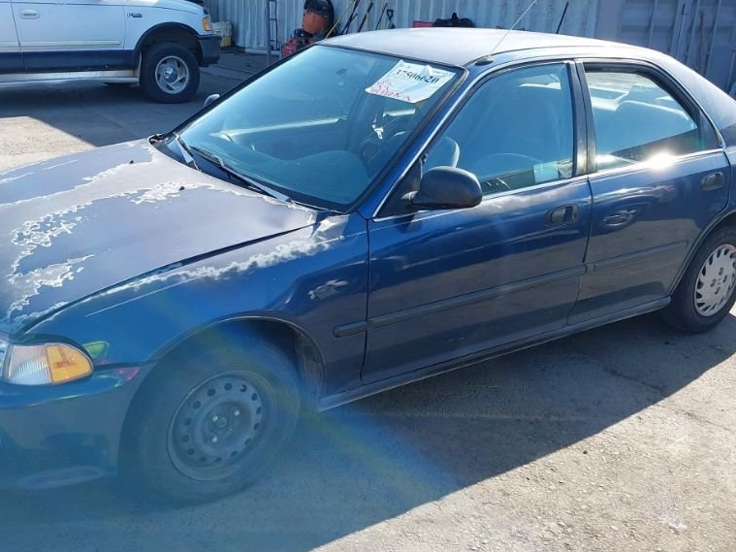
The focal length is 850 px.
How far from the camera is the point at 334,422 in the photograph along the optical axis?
376 centimetres

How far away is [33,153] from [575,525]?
6.76 m

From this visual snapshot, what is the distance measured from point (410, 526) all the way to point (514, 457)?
680 mm

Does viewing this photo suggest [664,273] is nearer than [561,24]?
Yes

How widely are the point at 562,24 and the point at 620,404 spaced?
8850 mm

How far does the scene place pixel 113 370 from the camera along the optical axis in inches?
107

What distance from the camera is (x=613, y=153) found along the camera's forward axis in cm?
407

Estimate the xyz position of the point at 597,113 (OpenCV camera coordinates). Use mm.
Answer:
(1082, -764, 4042)

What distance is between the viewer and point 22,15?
10182 mm

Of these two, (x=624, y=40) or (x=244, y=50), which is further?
(x=244, y=50)

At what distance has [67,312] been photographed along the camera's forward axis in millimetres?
2710

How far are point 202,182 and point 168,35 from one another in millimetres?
8765

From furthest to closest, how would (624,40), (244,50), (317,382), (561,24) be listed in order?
(244,50) > (561,24) > (624,40) > (317,382)

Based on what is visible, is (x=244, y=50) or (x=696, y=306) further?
(x=244, y=50)

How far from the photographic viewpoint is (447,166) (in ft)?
11.4

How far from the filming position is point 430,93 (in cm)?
361

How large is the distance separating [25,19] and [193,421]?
885 centimetres

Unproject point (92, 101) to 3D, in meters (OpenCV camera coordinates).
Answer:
(-3.79, -2.40, 11.56)

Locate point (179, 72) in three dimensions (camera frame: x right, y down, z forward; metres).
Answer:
(-2.62, -2.84, 11.72)

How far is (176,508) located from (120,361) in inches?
27.5

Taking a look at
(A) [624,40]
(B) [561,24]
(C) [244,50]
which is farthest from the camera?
(C) [244,50]

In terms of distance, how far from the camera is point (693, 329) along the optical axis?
4.83m

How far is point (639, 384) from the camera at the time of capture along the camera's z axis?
14.2 feet
